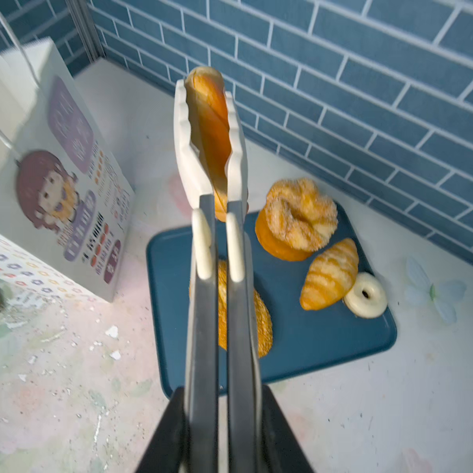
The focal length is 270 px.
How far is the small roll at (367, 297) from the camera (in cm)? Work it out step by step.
True size ≈ 6.6 cm
Edge pixels: (357, 315), (378, 281)
Size in pixels = √((378 - 357)² + (315 - 281)²) = 40 px
Distance from the camera = focal length · true size / size in pixels = 270 · 6.6 / 40 = 44.5 cm
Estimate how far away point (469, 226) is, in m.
0.460
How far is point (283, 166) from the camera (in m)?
0.573
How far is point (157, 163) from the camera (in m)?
0.576
